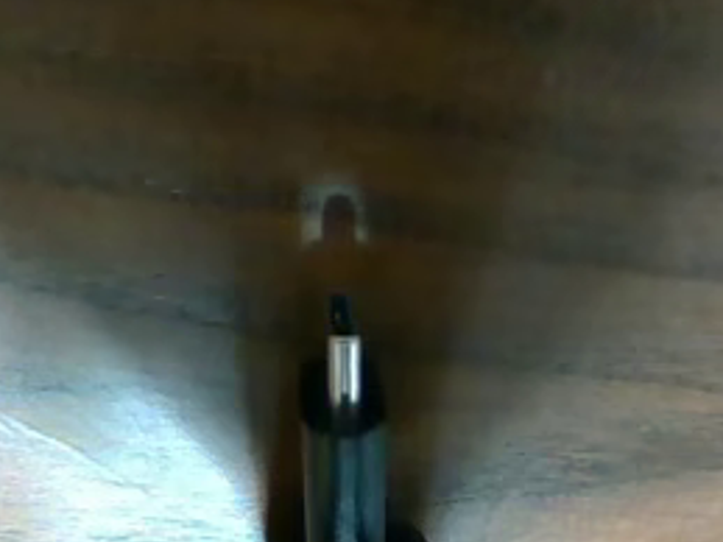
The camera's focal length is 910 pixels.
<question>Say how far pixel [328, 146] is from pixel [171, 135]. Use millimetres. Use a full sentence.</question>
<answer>The distance separating pixel [328, 146] and pixel [171, 135] is roughly 11 millimetres.</answer>
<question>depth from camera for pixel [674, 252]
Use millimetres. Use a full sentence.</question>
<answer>The photo places pixel [674, 252] at a depth of 72 millimetres.</answer>
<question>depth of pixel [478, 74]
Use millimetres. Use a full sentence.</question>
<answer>The distance from the camera to pixel [478, 74] comes out to 62 millimetres.</answer>
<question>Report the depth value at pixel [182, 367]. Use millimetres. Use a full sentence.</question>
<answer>Relative to the camera, pixel [182, 367] sits at a depth of 76 millimetres.</answer>
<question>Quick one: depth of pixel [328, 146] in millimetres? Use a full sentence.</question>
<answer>In camera coordinates, pixel [328, 146] has a depth of 64 millimetres.</answer>
